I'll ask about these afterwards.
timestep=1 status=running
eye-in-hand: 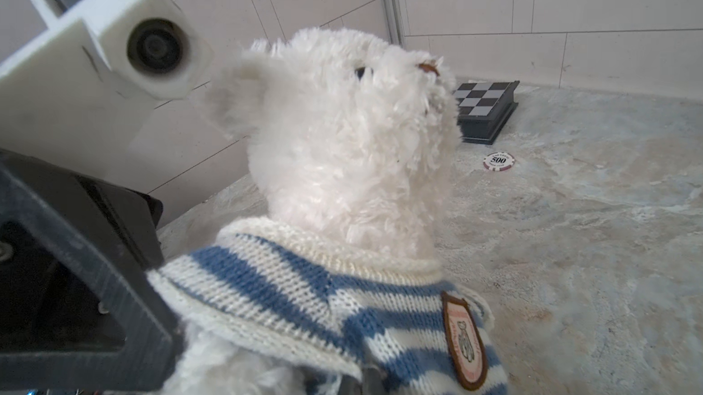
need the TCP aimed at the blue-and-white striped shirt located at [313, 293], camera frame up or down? up
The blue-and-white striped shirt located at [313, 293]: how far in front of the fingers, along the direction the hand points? approximately 0.006 m
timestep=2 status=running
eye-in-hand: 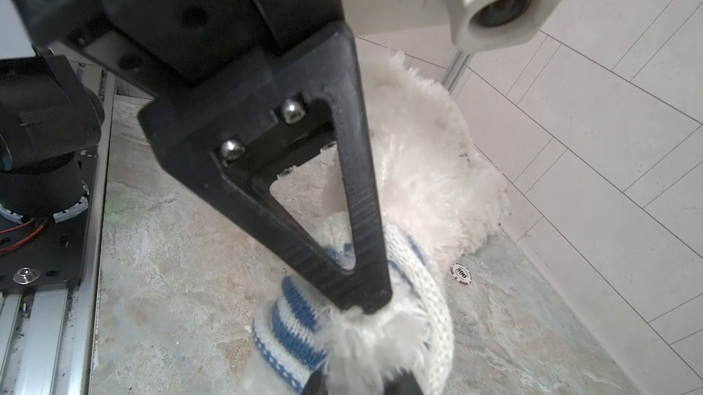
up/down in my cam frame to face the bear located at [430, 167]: up
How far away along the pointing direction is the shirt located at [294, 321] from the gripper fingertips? approximately 0.020 m
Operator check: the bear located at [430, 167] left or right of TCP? right
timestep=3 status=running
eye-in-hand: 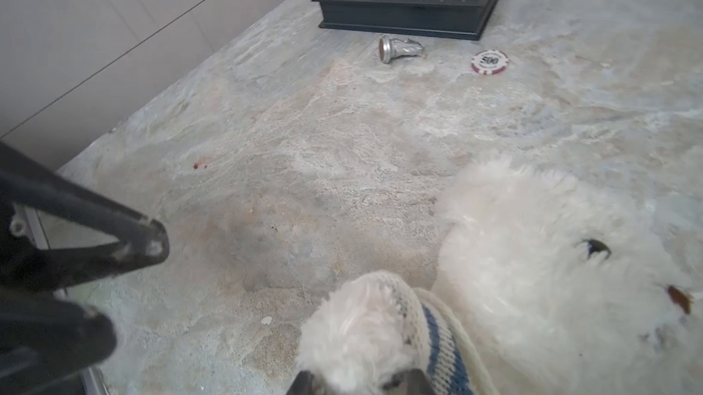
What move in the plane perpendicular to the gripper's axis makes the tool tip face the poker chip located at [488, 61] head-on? 0.161 m to the right, 0.077 m up
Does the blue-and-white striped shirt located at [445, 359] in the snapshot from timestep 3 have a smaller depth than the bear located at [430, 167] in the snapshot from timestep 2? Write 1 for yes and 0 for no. 1
